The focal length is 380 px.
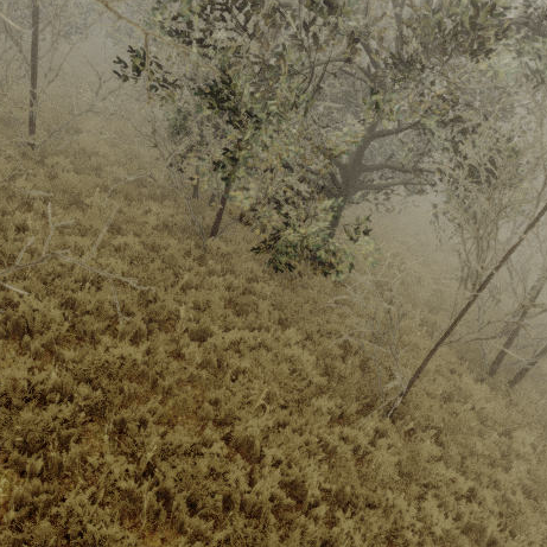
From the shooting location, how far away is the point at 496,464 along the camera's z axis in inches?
272

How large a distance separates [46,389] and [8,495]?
1.21m

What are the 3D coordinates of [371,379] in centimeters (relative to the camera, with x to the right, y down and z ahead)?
(188, 199, 709)

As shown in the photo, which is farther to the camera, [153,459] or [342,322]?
[342,322]

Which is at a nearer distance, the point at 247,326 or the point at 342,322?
the point at 247,326

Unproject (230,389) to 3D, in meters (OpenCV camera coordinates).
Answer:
(-0.64, 1.80, 6.04)

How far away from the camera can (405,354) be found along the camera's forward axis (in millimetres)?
8306

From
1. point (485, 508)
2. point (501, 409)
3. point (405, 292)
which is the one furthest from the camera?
point (405, 292)

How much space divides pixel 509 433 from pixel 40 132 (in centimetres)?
1476

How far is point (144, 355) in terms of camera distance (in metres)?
5.94

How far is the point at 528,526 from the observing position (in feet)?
17.7

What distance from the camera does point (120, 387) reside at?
549 cm

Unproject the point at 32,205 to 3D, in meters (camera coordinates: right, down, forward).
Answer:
(-5.18, -1.48, 8.72)

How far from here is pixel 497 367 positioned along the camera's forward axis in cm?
853

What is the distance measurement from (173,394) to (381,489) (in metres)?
3.29

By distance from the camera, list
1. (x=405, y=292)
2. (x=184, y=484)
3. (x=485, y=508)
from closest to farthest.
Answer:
(x=184, y=484) < (x=485, y=508) < (x=405, y=292)

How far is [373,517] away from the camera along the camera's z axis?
4520 mm

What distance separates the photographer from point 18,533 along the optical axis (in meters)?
3.66

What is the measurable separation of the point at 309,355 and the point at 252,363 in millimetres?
1041

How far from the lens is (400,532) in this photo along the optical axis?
4960mm

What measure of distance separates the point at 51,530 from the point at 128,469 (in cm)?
77

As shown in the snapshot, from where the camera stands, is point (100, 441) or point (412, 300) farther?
point (412, 300)

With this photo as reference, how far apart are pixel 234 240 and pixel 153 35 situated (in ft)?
25.3
